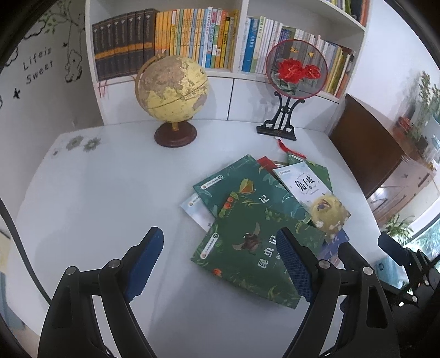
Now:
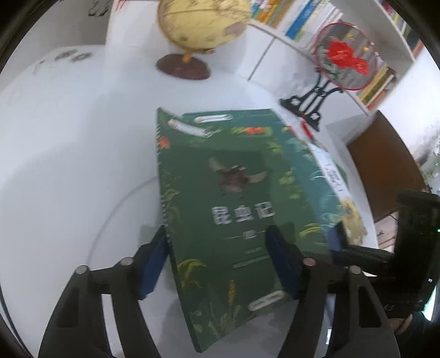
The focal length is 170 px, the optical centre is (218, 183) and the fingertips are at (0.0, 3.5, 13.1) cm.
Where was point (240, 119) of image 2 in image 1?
[228, 175]
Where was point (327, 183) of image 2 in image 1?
[295, 199]
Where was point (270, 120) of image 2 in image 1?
[248, 166]
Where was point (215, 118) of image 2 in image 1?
[212, 182]
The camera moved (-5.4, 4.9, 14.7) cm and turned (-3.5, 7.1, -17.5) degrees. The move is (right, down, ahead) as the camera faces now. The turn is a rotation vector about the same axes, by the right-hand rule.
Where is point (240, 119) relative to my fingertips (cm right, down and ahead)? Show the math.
Match in image 1: (228, 175)
Lens distortion: too large to triangulate
Depth ≈ 23.5 cm
Right of the camera ≈ 3.3 cm
Down from the camera ≈ -9.5 cm
Offset = (right, down, depth) - fingertips = (3.3, -9.5, 23.5) - (0.0, 3.5, 13.1) = (3.3, -13.0, 10.4) cm
Between the fingers? no
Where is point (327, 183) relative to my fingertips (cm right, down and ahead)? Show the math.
Match in image 1: (295, 199)
Lens distortion: too large to triangulate
Depth ≈ 20.4 cm
Right of the camera ≈ 15.4 cm
Down from the camera ≈ -0.1 cm
Offset = (right, down, depth) - fingertips = (15.4, -0.1, 20.4) - (0.0, 3.5, 13.1) = (15.4, -3.6, 7.3) cm
Between the fingers? no
